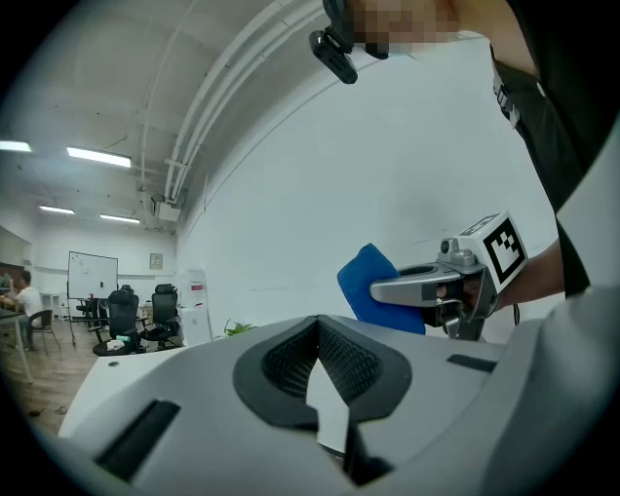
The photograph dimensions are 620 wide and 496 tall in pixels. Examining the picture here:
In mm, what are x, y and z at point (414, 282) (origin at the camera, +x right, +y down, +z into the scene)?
(114, 38, 139)

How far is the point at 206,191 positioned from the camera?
1.822m

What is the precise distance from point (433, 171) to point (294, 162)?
64.2 centimetres

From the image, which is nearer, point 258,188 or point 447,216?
point 447,216

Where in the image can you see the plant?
[236,329]

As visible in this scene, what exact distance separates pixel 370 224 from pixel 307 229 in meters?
0.270

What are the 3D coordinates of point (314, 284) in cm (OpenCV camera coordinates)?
(1.8, 14.6, 58.5)

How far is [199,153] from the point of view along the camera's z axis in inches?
84.69

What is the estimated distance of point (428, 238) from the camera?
355mm

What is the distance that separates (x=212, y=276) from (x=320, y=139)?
5.087 feet

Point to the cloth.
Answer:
(362, 273)

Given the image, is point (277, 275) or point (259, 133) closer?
point (277, 275)

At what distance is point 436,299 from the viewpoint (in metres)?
0.125

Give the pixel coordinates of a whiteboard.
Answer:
(87, 272)

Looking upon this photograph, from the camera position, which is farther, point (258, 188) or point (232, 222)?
point (232, 222)

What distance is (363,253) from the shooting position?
0.191 m

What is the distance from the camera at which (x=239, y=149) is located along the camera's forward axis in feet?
4.080

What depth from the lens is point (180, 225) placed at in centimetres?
339.7

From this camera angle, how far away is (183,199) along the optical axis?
2810 mm

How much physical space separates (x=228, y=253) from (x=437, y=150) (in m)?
1.389
